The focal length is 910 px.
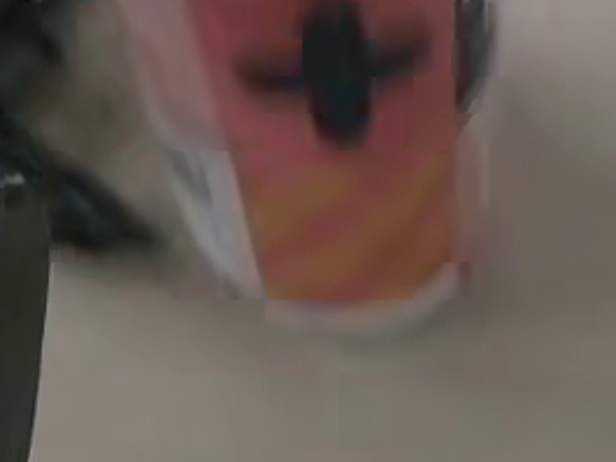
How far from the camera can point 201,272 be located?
190mm

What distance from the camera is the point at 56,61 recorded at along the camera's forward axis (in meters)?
0.24

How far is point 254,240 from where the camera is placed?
6.28 inches

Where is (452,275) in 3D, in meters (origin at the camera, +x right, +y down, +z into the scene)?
(0.027, 0.008, 0.174)

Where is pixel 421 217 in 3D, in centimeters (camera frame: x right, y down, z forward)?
(1.9, -0.3, 15.8)

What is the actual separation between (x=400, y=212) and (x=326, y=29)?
41mm

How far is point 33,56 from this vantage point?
23.1 cm

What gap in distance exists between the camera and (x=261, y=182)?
5.80 inches

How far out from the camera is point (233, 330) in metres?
0.18

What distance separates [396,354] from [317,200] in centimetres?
3.9

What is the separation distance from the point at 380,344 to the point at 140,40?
7.4 cm

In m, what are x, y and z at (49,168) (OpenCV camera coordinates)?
(-0.057, -0.014, 0.200)

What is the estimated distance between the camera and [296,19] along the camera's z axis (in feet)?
0.40

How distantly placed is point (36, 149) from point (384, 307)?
0.09 metres

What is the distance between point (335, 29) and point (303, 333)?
0.235ft

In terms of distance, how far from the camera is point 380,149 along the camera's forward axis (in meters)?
0.14

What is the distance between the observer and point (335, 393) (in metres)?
0.17
